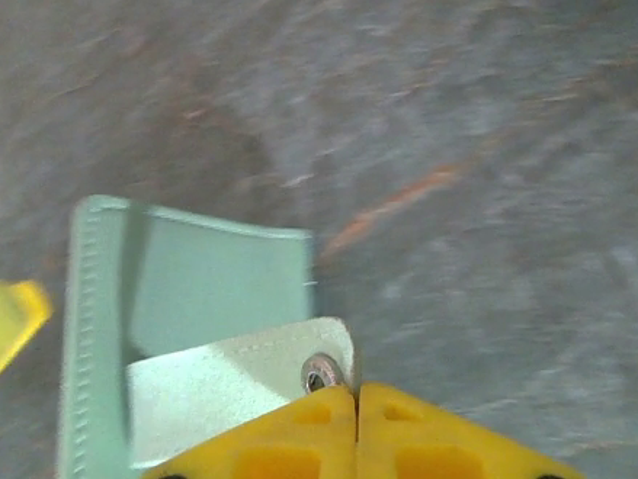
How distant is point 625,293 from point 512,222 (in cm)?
3.4

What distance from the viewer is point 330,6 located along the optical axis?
207 millimetres

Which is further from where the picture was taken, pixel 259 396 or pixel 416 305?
pixel 416 305

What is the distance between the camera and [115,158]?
0.935ft

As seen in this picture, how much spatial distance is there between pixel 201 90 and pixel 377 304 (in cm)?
13.0

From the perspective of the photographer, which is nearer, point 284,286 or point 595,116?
point 595,116

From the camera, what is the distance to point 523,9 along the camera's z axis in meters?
0.16

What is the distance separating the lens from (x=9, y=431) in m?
0.32

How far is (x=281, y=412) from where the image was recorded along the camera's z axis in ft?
0.27

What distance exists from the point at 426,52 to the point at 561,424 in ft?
0.38

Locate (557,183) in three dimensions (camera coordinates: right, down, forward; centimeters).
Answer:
(6.4, -1.5, 14.7)

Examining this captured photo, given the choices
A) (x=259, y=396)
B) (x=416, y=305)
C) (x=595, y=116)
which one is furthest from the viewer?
(x=416, y=305)

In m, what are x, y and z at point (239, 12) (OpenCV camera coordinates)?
(-0.034, -0.097, 0.239)

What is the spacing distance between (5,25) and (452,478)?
0.44m

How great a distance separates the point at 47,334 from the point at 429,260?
0.731 feet

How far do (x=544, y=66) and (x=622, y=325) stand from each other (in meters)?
0.07

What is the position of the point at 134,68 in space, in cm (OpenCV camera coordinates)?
(-9.2, -8.6, 28.5)

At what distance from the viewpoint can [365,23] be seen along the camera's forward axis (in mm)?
195

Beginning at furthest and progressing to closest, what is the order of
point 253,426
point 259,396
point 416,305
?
point 416,305 → point 259,396 → point 253,426

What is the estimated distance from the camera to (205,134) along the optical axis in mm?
243

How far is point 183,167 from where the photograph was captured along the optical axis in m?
0.25

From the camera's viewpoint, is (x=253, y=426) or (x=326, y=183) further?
(x=326, y=183)

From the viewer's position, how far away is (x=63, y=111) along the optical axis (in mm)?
326
